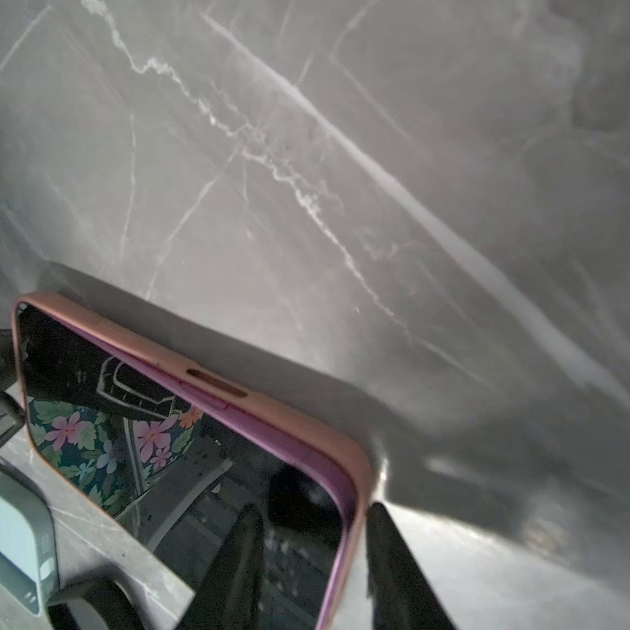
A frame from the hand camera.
the pink phone case at (195, 383) vertical misalignment, end effector frame ... up: 21 mm
hand lateral shift for the pink phone case at (195, 383) ... left: 33 mm
the pink phone case at (195, 383) along-axis offset from fingertips ... 28 mm
